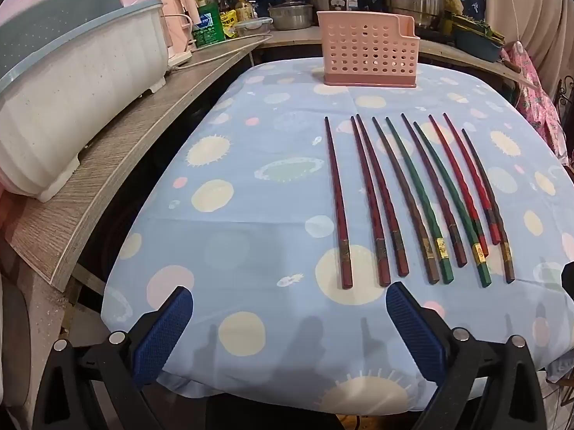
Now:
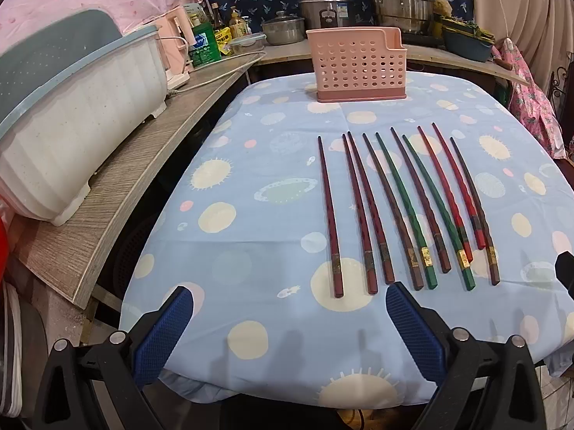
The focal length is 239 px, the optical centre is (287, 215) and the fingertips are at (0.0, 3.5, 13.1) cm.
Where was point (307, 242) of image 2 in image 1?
[312, 226]
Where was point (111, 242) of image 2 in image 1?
[95, 218]
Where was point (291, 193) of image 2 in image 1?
[295, 173]
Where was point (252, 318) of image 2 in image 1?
[247, 308]
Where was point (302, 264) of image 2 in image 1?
[305, 250]
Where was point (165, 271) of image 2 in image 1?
[153, 252]
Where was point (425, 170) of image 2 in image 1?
[438, 158]
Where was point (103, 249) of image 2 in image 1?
[86, 225]
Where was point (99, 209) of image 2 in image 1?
[86, 183]
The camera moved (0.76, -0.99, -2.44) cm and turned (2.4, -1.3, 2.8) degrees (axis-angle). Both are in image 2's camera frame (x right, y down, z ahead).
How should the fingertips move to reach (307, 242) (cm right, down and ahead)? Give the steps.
Match in image 1: (312, 226)
Lens distortion: small
With the camera's turn undone = (312, 226) rotated by (-2.4, 1.3, -2.8) degrees = (318, 235)
Parallax in x = 318 - 307 = 11 px
Pixels from centre = 318 - 287 = 31 px
Depth = (focal length * move right - pixels from centre * move ahead) / parallax = (239 * 0.76 - 31 * (-2.44)) / 11 = (181.64 - (-75.64)) / 11 = 257.28 / 11 = 23.4 cm
Right of the camera = (x - centre x) * depth / focal length = (307 - 287) * 23.4 / 239 = 2.0 cm
Down from the camera = (y - centre y) * depth / focal length = (242 - 215) * 23.4 / 239 = 2.6 cm
Offset = (right, down, depth) - fingertips = (2.0, 2.6, 23.4) - (0.0, 3.5, 13.1) = (2.0, -0.9, 10.3) cm
Between the fingers? no
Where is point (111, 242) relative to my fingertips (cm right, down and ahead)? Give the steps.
Match in image 1: (95, 218)
Lens distortion: too large to triangulate
Depth: about 20.8 cm
Right of the camera: about -19.3 cm
Down from the camera: about 2.9 cm
Offset = (right, down, depth) - fingertips = (-19.3, 2.9, 20.8) - (0.0, 3.5, 13.1) = (-19.3, -0.6, 7.7) cm
Between the fingers? no
